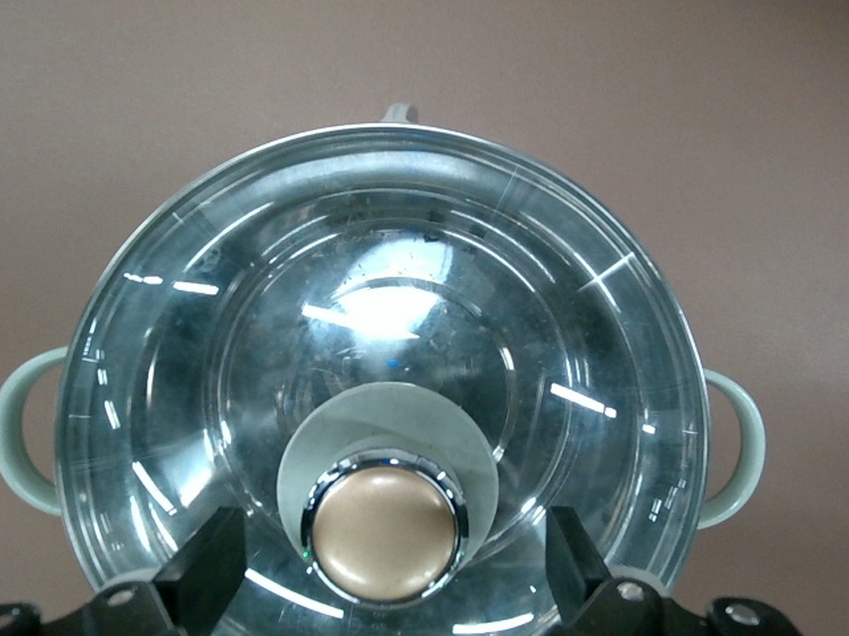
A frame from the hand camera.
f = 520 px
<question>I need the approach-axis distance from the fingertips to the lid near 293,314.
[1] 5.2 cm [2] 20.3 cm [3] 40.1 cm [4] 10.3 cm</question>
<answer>[1] 5.2 cm</answer>
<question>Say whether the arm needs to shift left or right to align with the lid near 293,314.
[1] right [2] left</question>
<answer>[2] left</answer>
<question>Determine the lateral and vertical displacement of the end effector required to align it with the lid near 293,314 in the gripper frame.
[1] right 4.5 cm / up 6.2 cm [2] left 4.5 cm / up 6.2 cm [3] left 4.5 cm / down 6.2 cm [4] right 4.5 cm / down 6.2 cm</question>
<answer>[2] left 4.5 cm / up 6.2 cm</answer>
